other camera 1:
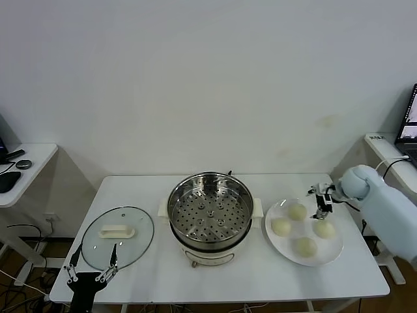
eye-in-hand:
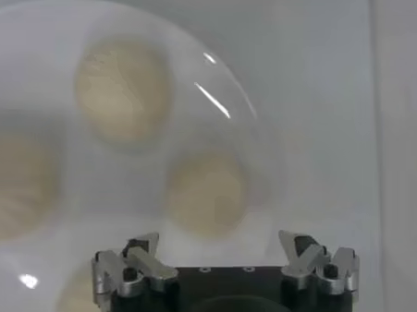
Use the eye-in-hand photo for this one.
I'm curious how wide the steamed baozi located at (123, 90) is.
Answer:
Around 8.1 cm across.
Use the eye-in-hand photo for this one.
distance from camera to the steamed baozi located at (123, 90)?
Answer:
I'd say 26.8 cm.
